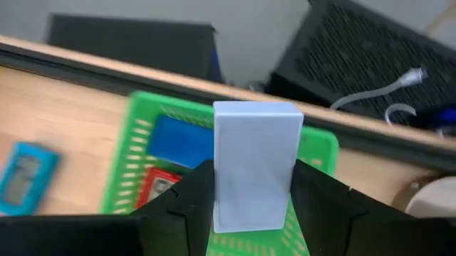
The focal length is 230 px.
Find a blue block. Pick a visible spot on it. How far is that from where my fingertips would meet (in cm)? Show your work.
Where the fingertips would meet: at (252, 167), depth ≈ 10.9 cm
Blue block: at (181, 141), depth ≈ 18.6 cm
Ahead = object depth − fingertip depth = 18.6 − 10.9 = 7.7 cm
Right of the fingertips ≈ -5.0 cm
Down from the fingertips ≈ -0.8 cm
Distance = √(ahead² + right² + down²) = √(7.7² + (-5.0)² + (-0.8)²) = 9.2 cm
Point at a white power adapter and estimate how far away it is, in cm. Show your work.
Position in the image: (257, 129)
Opposite edges: (214, 167), (293, 167)
Size in the image = 293 − 214 = 79 px
True size ≈ 3.4 cm
Distance from the camera = focal length × true size / size in the image = 230 × 3.4 / 79 = 9.9 cm
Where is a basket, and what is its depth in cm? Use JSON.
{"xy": [281, 242], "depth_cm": 19.7}
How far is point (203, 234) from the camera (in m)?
0.08
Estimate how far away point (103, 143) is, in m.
0.22
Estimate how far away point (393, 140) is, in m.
0.20
